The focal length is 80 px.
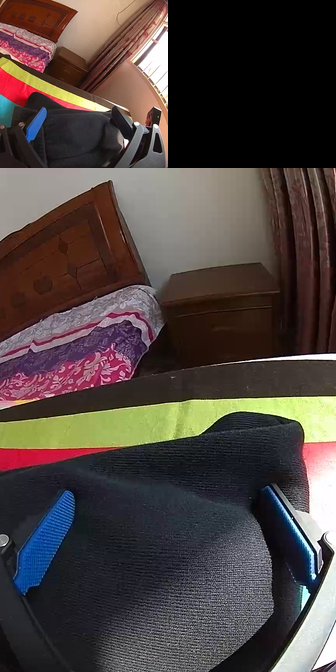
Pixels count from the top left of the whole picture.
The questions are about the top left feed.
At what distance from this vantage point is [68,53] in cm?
115.1

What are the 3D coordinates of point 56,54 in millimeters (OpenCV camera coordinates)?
(-415, -449, 1089)

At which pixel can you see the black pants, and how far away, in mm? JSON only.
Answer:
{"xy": [77, 129], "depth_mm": 129}

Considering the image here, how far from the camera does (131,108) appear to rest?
709mm

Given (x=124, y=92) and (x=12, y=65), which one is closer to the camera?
(x=12, y=65)

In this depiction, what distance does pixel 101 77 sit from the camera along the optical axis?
1.086 m

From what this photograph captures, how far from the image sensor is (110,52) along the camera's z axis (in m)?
1.102

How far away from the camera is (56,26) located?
0.889 meters

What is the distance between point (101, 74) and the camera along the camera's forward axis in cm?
113.9

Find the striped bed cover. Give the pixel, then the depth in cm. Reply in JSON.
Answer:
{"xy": [15, 80], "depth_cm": 14.5}

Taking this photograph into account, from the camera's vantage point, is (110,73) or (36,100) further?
(110,73)

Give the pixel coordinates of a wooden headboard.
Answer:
(38, 19)

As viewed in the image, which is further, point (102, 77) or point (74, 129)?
point (102, 77)

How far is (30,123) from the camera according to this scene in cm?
6.0

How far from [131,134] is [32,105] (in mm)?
171

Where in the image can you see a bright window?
(163, 64)

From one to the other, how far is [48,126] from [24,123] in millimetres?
69

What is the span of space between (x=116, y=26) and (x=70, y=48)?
97.3cm

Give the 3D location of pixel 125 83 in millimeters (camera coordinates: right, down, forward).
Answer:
(510, -3, 891)

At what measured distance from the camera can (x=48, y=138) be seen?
10.5cm

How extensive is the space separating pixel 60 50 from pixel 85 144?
1.147 meters

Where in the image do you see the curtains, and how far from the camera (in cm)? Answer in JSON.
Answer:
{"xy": [124, 51], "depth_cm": 86.9}
